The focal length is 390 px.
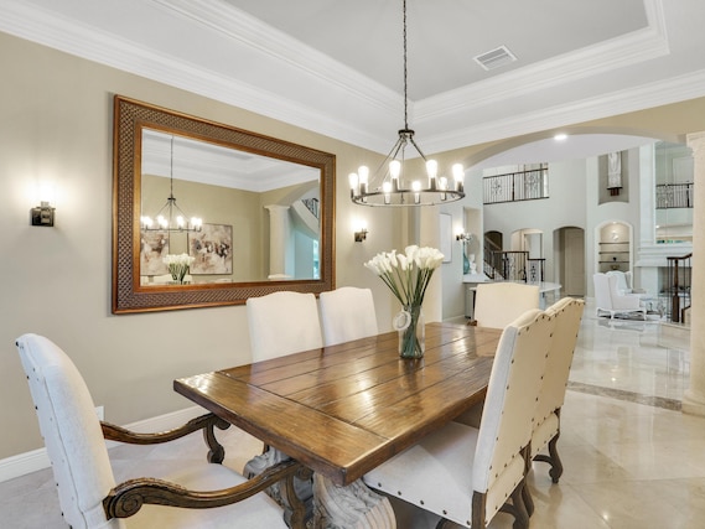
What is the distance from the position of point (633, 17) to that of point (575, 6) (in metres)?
0.44

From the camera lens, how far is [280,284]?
12.0 feet

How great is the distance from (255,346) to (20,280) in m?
1.44

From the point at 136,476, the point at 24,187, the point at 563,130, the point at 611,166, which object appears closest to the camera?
the point at 136,476

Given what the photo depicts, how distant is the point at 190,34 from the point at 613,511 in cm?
371

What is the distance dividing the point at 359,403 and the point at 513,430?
1.86 ft

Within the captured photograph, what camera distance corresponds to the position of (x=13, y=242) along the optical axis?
233 centimetres

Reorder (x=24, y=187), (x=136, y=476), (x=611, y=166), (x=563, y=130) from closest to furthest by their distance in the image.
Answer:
(x=136, y=476) < (x=24, y=187) < (x=563, y=130) < (x=611, y=166)

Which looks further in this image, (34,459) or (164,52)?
(164,52)

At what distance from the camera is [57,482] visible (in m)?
1.05

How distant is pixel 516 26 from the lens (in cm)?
263

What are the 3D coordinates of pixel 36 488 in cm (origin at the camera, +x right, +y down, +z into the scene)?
(-176, 125, 222)

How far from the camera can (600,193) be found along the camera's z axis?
37.4 feet

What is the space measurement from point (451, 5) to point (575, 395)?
132 inches

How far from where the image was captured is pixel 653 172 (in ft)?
34.2

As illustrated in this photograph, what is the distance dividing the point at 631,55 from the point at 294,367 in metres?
3.23

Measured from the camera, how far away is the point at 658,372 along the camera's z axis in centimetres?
415

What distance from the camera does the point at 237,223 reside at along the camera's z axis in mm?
3356

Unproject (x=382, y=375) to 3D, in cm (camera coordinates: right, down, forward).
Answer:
(14, 53, 184)

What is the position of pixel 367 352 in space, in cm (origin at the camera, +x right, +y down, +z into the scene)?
(9, 53, 231)

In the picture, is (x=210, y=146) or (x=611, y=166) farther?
(x=611, y=166)

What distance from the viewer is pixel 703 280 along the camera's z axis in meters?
2.97

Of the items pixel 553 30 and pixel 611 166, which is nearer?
pixel 553 30
